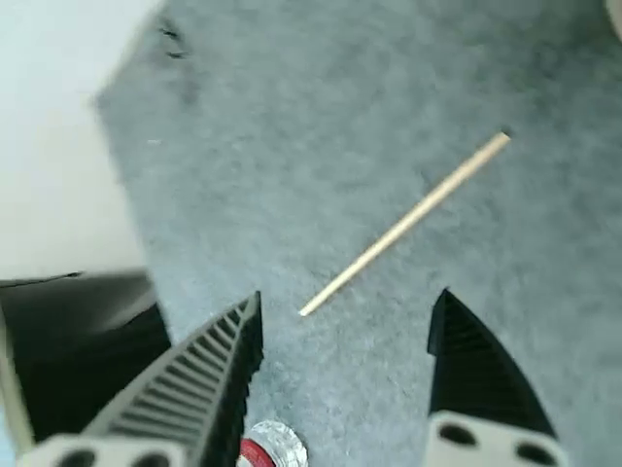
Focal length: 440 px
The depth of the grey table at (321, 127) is 36.5 cm.
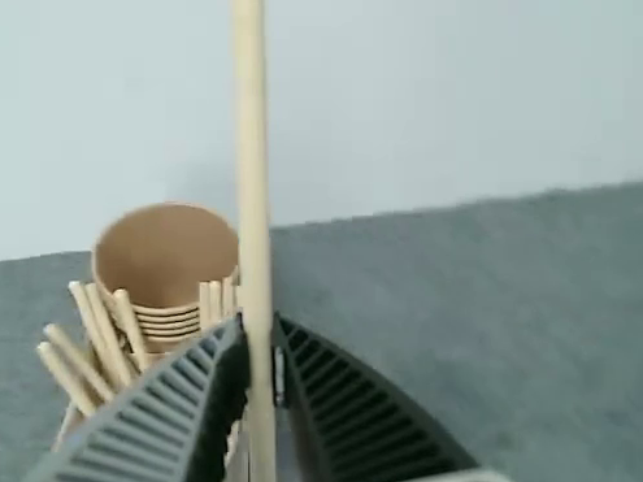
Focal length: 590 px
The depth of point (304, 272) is 43.8 cm.
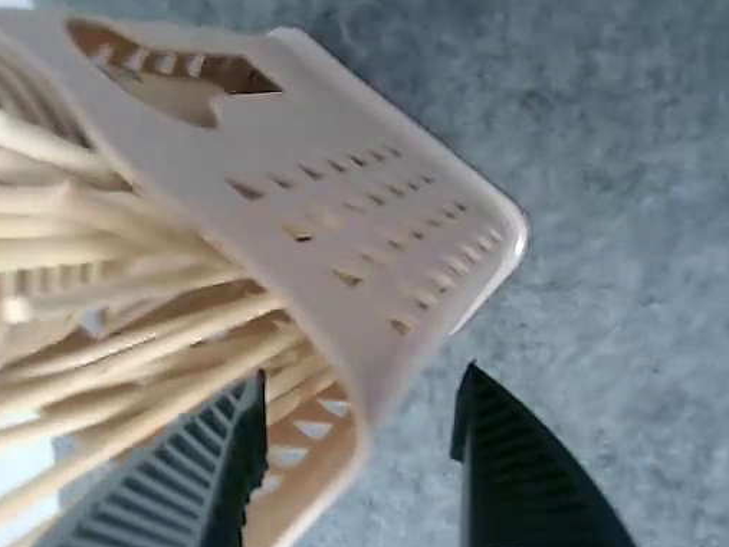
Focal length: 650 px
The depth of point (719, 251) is 21.6 cm.
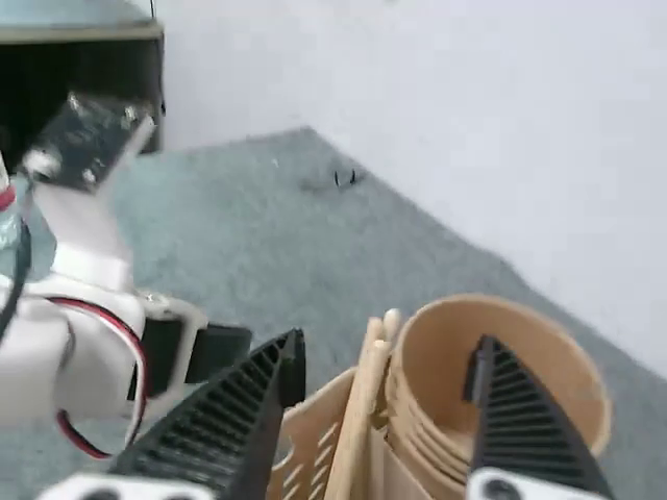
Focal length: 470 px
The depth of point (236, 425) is 9.2 cm.
